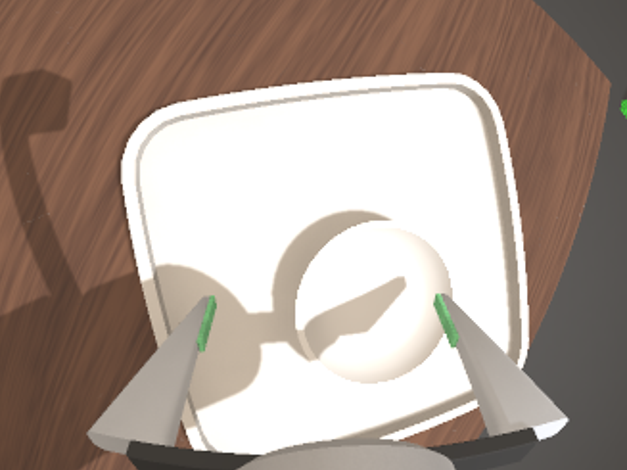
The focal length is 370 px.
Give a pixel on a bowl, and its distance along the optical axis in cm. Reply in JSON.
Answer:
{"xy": [374, 304], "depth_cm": 17.6}

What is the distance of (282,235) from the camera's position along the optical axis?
0.556ft

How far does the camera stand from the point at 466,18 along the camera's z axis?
0.188 meters

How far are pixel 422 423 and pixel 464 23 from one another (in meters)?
0.231

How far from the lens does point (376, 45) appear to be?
17.7cm

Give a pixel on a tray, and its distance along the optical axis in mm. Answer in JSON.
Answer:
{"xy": [288, 194], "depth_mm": 169}

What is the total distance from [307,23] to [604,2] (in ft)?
6.668

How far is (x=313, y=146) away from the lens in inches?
6.70

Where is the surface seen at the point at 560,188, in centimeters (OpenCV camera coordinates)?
(16.3, -2.8, 20.8)

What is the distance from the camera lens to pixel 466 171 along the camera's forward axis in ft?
0.615

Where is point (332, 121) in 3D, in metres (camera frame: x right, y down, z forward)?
(0.009, -0.053, 0.171)

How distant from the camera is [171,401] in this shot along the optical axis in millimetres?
105

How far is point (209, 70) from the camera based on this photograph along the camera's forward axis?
6.34 inches

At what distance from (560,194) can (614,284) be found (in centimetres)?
151.9

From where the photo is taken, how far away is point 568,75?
0.681 ft
